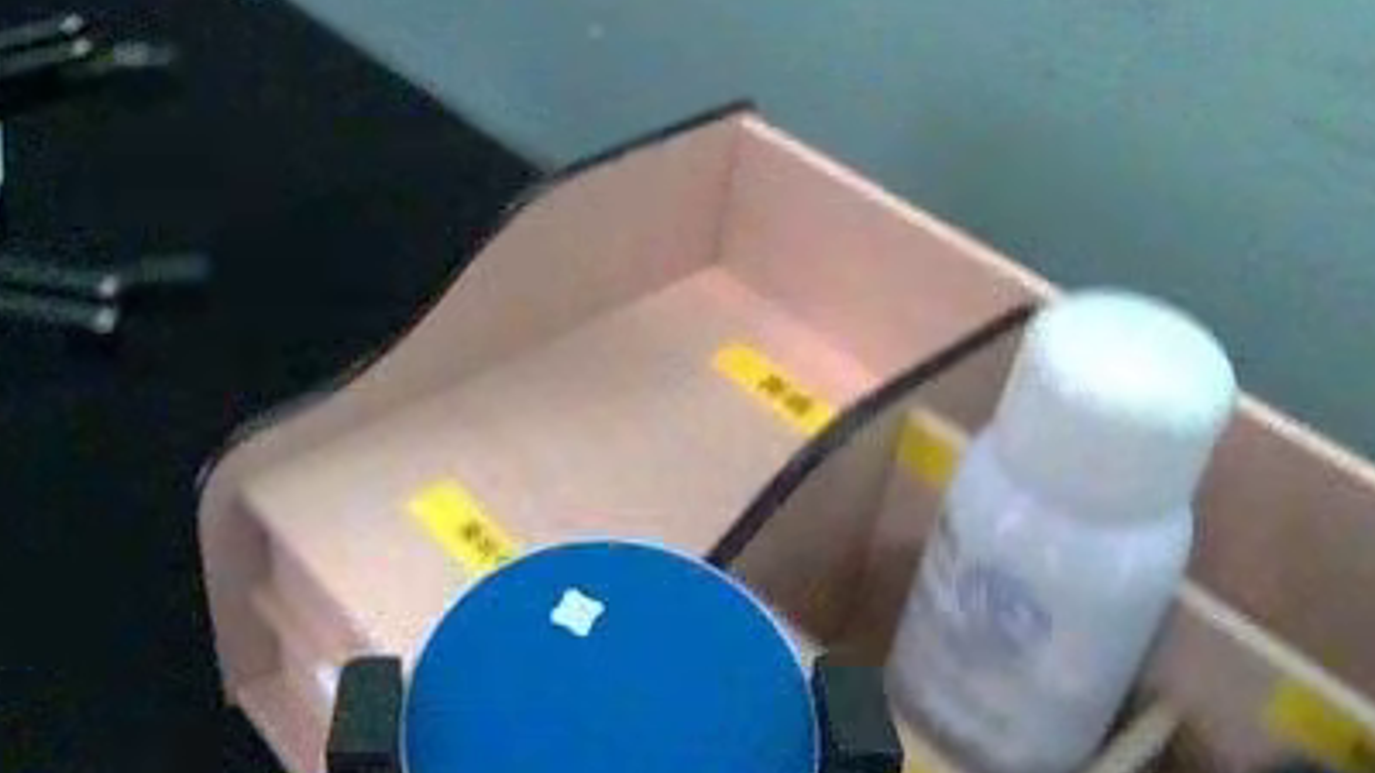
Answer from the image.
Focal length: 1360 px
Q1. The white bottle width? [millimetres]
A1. Roughly 42mm

